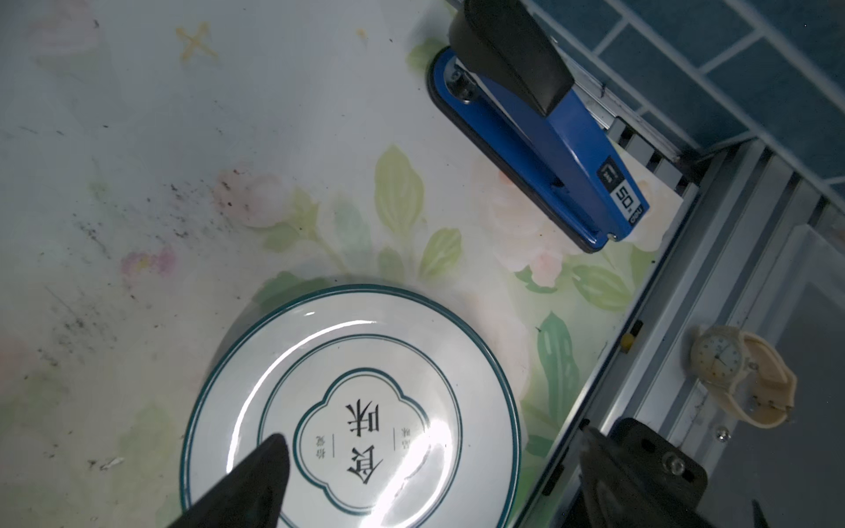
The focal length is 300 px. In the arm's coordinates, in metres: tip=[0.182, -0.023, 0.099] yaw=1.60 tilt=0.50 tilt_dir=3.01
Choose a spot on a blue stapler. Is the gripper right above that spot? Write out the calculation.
Blue stapler: pixel (540, 151)
Going straight down, the gripper lands at: (413, 366)
Gap right in the picture ≈ 0.069 m
Gap up in the picture ≈ 0.117 m
Picture right, in the arm's axes = (cos(yaw), sin(yaw)) = (cos(1.60), sin(1.60)) = (-0.029, 1.000)
Picture up, in the arm's axes = (-sin(yaw), cos(yaw)) = (-1.000, -0.029)
Move = gap right × picture right + gap up × picture up = 0.069 × (-0.029, 1.000) + 0.117 × (-1.000, -0.029) = (-0.119, 0.066) m
Goal = tip + move = (0.182, -0.023) + (-0.119, 0.066) = (0.063, 0.043) m
Distance to move = √((-0.119)² + 0.066²) = 0.136 m
Lined up (within 0.02 m)? 0.136 ≥ 0.02, so no
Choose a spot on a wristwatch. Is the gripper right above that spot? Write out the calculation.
Wristwatch: pixel (740, 375)
Going straight down, the gripper lands at: (413, 366)
Gap right in the picture ≈ 0.193 m
Gap up in the picture ≈ -0.003 m
Picture right, in the arm's axes = (cos(yaw), sin(yaw)) = (cos(1.60), sin(1.60)) = (-0.029, 1.000)
Picture up, in the arm's axes = (-sin(yaw), cos(yaw)) = (-1.000, -0.029)
Move = gap right × picture right + gap up × picture up = 0.193 × (-0.029, 1.000) + (-0.003) × (-1.000, -0.029) = (-0.003, 0.193) m
Goal = tip + move = (0.182, -0.023) + (-0.003, 0.193) = (0.179, 0.170) m
Distance to move = √((-0.003)² + 0.193²) = 0.193 m
Lined up (within 0.02 m)? 0.193 ≥ 0.02, so no
